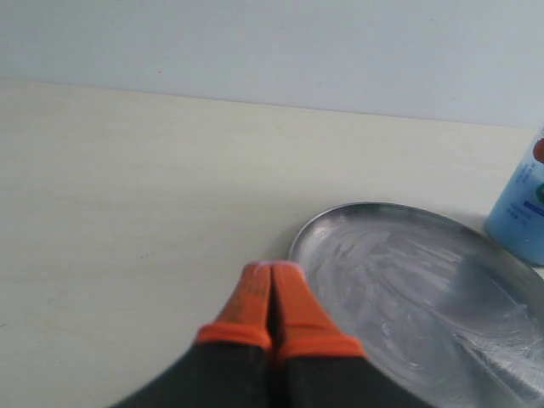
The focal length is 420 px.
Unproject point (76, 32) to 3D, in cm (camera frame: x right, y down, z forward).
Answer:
(-26.5, -20.8, 57.8)

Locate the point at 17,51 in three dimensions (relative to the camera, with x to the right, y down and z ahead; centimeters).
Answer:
(-34.8, -18.4, 58.1)

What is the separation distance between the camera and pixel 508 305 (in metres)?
0.38

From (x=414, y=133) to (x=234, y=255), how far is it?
419 mm

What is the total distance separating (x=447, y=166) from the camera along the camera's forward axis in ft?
1.96

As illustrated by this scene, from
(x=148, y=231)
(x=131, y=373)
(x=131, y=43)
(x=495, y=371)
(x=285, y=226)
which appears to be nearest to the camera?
(x=131, y=373)

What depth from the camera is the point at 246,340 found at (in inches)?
3.06

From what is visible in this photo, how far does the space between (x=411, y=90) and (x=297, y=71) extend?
200mm

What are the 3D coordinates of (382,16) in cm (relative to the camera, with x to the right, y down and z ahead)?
(16.4, -24.9, 62.1)

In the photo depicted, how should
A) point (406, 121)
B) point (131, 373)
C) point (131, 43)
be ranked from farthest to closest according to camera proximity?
point (406, 121) > point (131, 43) > point (131, 373)

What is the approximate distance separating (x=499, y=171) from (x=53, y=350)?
1.940 ft

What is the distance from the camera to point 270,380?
99mm

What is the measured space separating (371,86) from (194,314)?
1.639 ft

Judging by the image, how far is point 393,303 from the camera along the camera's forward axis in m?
0.36

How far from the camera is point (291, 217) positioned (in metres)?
0.44

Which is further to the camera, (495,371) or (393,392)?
(495,371)

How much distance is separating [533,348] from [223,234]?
0.28 m

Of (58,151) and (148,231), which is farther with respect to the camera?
(58,151)

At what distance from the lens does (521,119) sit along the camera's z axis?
2.517ft

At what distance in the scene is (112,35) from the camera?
58.5 cm

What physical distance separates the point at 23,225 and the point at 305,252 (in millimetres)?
253

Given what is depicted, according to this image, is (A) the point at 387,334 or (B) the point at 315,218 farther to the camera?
(B) the point at 315,218

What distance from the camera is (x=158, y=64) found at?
618mm
